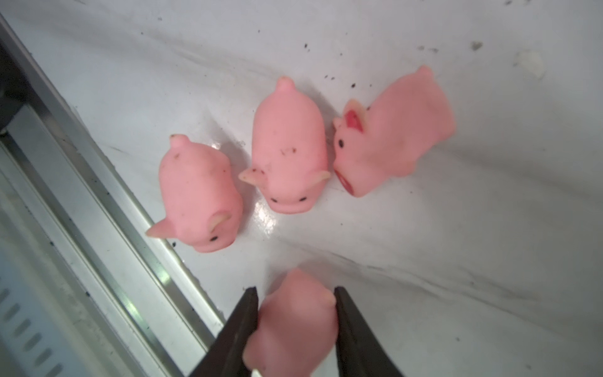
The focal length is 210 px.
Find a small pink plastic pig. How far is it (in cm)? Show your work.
Position in the image: (384, 135)
Opposite edges: (374, 101), (409, 174)
Apparent size = sqrt((409 - 374)^2 + (174 - 101)^2) = 81 px
True size ≈ 2.6 cm
Distance from the camera = focal length * true size / apparent size = 210 * 2.6 / 81 = 6.7 cm
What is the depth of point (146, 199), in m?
0.114
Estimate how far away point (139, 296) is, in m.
0.120
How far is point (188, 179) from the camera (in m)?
0.082
